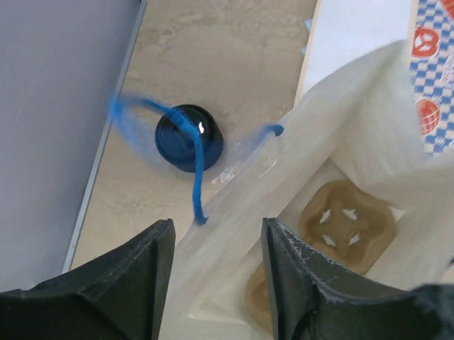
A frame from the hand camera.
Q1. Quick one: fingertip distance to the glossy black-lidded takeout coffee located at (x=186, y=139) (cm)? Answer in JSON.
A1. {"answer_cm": 27.8}

